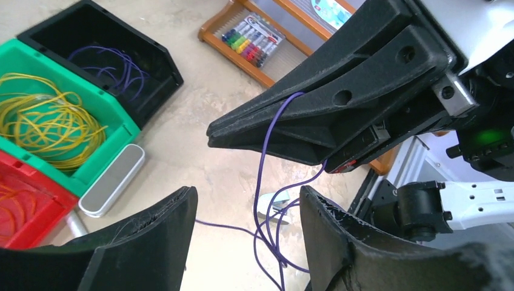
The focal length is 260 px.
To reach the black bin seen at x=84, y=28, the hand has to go left.
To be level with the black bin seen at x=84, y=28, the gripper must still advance 33.8cm.
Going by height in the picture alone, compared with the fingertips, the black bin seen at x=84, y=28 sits higher.
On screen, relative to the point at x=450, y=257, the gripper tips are higher.
